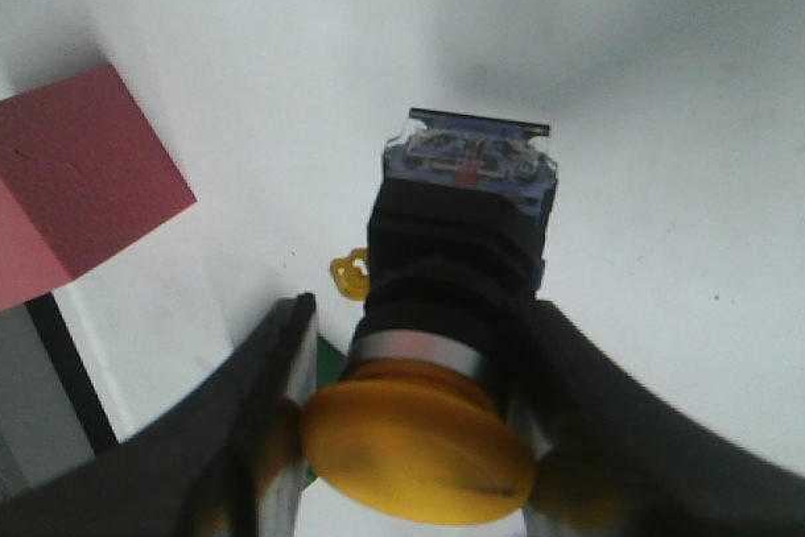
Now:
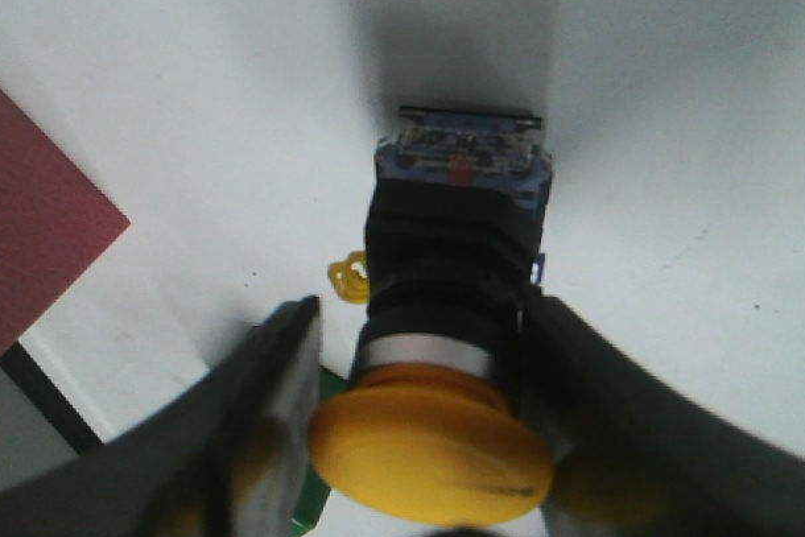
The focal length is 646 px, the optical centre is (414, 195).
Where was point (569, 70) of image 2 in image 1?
[572, 80]
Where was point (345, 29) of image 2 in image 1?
[403, 38]
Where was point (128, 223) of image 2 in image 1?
[194, 201]
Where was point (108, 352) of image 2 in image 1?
[144, 330]
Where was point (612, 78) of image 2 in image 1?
[604, 89]
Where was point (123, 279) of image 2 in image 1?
[176, 254]
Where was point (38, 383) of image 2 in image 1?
[72, 358]
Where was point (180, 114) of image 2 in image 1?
[259, 102]
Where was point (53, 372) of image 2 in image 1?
[87, 350]
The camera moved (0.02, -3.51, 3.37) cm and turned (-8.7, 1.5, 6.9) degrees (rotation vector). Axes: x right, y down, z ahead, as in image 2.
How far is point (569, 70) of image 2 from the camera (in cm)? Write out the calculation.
Same point in image 1: (572, 80)
Lens distortion: small
With the camera's turn undone = (572, 80) rotated by (8.7, -1.5, -6.9) degrees = (539, -42)
Parallax in y = -42 − 70 = -112 px
Pixels from centre = -42 − 195 = -237 px
Depth = (focal length × move down − pixels from centre × move ahead) ÷ parallax = (646 × (-3.51) − (-237) × 3.37) ÷ (-112) = (-2267.46 − (-798.69)) ÷ (-112) = -1468.77 ÷ (-112) = 13.1 cm
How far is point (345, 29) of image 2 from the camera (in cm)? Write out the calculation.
Same point in image 1: (403, 38)
Lens distortion: small
With the camera's turn undone = (403, 38) rotated by (8.7, -1.5, -6.9) degrees = (359, -67)
Parallax in y = -67 − 29 = -96 px
Pixels from centre = -67 − 195 = -262 px
Depth = (focal length × move down − pixels from centre × move ahead) ÷ parallax = (646 × (-3.51) − (-262) × 3.37) ÷ (-96) = (-2267.46 − (-882.94)) ÷ (-96) = -1384.52 ÷ (-96) = 14.4 cm
